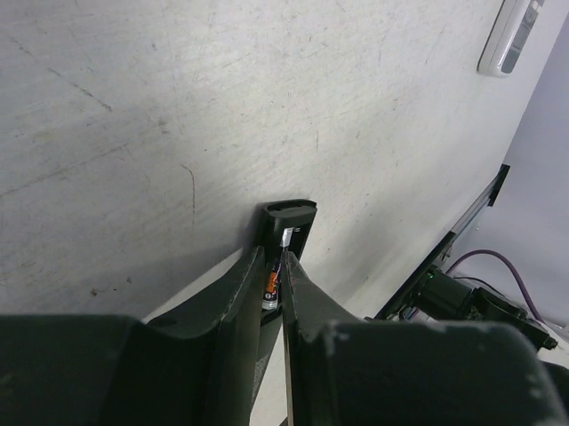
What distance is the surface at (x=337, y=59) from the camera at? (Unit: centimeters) The surface at (x=337, y=59) sits about 14.7 centimeters away.
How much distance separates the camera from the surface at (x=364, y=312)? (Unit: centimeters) Close to 36.7 centimeters.
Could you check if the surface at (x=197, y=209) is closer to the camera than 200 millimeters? Yes.
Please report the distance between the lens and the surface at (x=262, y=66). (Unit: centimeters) 11.9 centimeters.
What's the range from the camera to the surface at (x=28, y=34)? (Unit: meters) About 0.071 meters.
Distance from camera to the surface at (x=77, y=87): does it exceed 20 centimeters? No.
